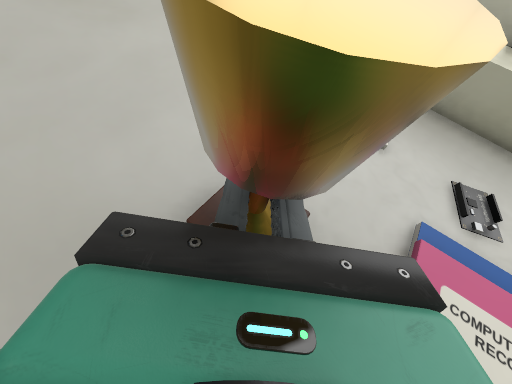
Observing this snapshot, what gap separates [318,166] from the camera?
0.218 feet

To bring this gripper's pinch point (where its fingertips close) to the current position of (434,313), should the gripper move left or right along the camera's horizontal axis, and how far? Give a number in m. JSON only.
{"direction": "right", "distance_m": 0.048}

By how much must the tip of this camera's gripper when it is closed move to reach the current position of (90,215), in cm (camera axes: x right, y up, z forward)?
(-15.7, -3.6, 4.3)

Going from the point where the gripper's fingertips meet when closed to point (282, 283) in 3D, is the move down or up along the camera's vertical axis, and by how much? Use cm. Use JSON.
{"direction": "down", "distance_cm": 4.1}

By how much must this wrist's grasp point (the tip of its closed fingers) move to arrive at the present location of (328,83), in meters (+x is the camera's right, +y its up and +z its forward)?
(0.009, 0.005, -0.125)

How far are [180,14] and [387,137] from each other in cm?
5.6

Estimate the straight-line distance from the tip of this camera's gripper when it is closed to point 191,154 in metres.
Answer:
0.130

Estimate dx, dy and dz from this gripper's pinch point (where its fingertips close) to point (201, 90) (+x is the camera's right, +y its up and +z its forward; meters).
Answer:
(-0.018, 0.012, -0.107)

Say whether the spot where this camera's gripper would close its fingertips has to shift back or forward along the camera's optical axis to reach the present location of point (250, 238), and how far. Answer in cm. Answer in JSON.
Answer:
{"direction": "back", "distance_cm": 8.7}

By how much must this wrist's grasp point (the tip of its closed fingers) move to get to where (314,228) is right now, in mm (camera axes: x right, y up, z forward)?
(58, -53, 73)

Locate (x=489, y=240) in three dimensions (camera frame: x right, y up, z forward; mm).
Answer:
(276, -57, 266)

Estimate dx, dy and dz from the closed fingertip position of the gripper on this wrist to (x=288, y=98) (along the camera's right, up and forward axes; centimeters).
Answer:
(0.3, 0.4, -11.9)

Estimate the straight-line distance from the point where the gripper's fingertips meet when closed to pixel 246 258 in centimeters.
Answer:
10.1

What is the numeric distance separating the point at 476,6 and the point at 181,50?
3.15 inches

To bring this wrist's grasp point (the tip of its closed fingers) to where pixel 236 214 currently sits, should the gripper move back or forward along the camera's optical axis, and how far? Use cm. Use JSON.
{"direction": "back", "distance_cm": 6.0}

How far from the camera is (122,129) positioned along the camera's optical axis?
265mm

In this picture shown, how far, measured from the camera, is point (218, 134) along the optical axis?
0.226 feet

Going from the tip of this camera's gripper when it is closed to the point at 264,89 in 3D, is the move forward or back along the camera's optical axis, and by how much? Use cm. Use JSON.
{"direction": "back", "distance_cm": 11.9}

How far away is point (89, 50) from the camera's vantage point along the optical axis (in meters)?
0.333

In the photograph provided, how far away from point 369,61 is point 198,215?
0.527 ft
